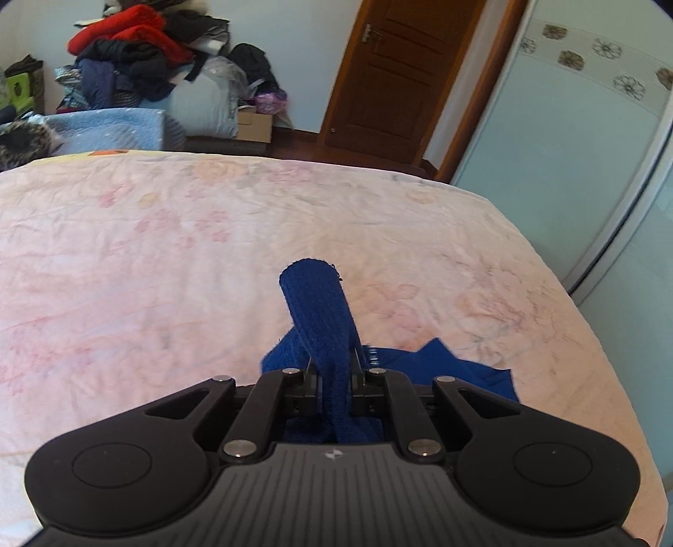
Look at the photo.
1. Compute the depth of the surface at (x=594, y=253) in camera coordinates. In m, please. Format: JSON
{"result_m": 0.677}
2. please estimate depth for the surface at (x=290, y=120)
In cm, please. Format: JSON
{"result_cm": 209.2}
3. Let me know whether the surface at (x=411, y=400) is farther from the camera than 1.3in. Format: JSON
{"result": true}
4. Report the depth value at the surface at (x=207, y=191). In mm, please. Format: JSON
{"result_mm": 427}
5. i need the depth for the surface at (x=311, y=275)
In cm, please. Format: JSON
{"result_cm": 15.2}
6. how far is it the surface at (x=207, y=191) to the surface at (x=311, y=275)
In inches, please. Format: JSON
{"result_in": 13.8}
